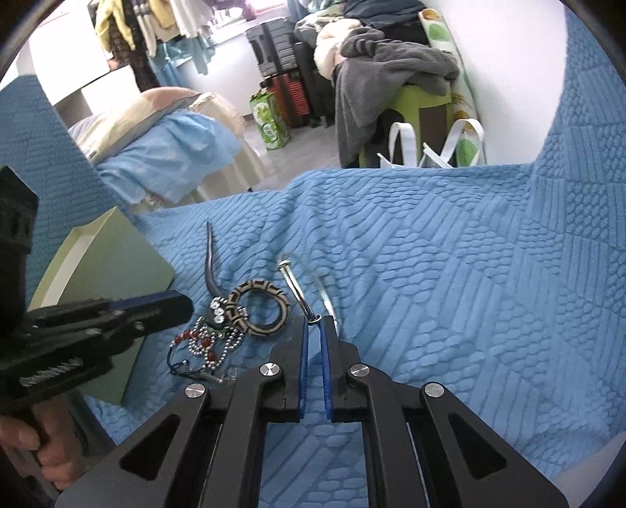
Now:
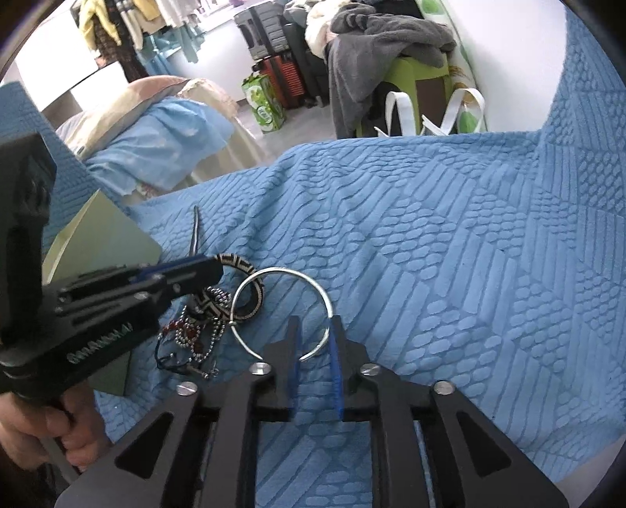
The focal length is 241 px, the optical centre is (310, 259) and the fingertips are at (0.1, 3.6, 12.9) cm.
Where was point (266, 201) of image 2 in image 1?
[280, 227]
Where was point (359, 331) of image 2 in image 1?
[361, 344]
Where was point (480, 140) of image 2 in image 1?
[476, 173]
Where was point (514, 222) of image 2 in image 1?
[502, 252]
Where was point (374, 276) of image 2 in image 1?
[375, 298]
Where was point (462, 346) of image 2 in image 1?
[448, 360]
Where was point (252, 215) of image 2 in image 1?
[269, 239]
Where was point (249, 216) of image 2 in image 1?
[266, 240]
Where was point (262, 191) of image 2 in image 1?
[276, 217]
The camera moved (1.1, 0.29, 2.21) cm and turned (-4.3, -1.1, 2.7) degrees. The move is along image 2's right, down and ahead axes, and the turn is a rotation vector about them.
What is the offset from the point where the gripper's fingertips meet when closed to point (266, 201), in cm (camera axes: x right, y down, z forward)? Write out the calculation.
In image 1: (280, 227)
Lens distortion: too large to triangulate
Depth by eye ≈ 21.5 cm
Right of the camera ≈ -4.1 cm
Down from the camera ≈ -5.4 cm
Offset = (right, down, depth) - fingertips = (-4.1, -5.4, 21.5) - (0.1, 3.6, 12.9) = (-4.2, -9.0, 8.6) cm
Between the fingers? no
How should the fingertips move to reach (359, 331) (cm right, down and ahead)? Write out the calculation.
In image 1: (361, 344)
Lens distortion: small
With the camera's turn undone = (361, 344) rotated by (4.3, 1.1, -2.7) degrees = (368, 322)
Shift in x = 368 - 359 = 9 px, too small to triangulate
Depth by eye ≈ 13.8 cm
Right of the camera ≈ 2.9 cm
Down from the camera ≈ 4.4 cm
Offset = (right, down, depth) - fingertips = (2.9, 4.4, 13.8) - (0.1, 3.6, 12.9) = (2.8, 0.8, 0.9) cm
Between the fingers? maybe
